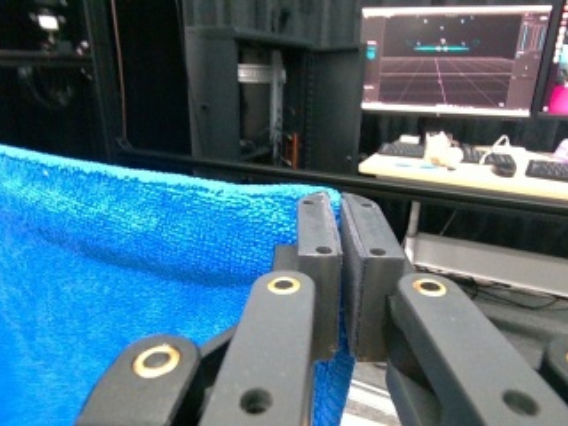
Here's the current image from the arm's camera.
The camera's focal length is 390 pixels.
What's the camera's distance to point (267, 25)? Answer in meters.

2.1 meters

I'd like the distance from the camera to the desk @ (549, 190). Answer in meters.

0.9 meters

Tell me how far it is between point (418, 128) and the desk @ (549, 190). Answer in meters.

0.9 meters

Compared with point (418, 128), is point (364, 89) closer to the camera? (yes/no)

yes

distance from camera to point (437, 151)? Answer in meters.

1.1 meters

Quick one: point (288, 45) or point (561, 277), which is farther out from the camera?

point (288, 45)

